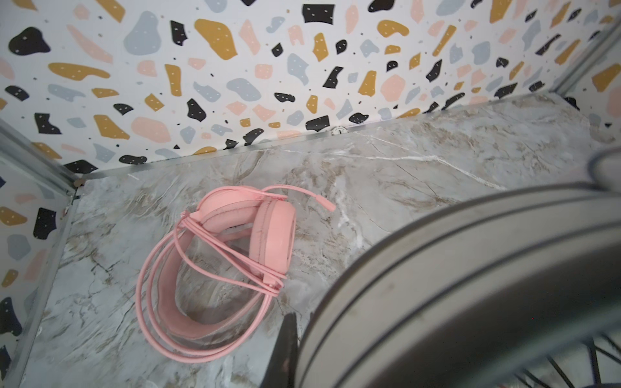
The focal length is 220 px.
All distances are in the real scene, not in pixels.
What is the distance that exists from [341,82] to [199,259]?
404 mm

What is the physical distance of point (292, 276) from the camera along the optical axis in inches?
13.09

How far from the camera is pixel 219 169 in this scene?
1.432ft

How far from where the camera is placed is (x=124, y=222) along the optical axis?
14.94 inches

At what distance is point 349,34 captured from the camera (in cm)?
37.1

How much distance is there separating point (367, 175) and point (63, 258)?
53.4cm

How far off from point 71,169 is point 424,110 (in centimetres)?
79.0

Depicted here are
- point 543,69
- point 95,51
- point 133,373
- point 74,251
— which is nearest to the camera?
point 133,373

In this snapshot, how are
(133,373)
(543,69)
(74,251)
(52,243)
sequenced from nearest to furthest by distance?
(133,373) → (74,251) → (52,243) → (543,69)

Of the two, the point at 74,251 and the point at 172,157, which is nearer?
the point at 74,251

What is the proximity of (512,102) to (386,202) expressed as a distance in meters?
0.458

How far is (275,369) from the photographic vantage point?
0.066 metres

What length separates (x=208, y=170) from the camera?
1.429 ft

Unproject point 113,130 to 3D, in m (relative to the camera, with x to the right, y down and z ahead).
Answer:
(-0.350, -0.125, 0.396)

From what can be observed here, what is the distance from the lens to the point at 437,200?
399 mm

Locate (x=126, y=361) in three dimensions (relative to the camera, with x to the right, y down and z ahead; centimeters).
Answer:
(-23.3, 19.0, 28.1)

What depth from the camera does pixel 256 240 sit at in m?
0.262

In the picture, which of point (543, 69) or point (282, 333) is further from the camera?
point (543, 69)

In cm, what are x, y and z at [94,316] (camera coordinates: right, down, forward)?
(-30.0, 14.8, 30.7)

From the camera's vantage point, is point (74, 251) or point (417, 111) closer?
point (74, 251)

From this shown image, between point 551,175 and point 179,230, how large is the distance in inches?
26.64

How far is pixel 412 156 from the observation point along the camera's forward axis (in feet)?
1.490

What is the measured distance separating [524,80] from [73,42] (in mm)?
902
